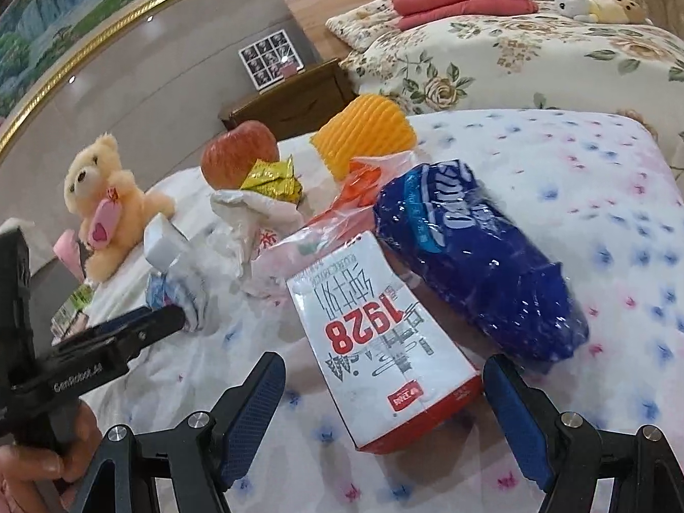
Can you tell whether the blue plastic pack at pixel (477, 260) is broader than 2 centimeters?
Yes

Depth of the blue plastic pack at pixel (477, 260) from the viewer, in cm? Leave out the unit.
10.6

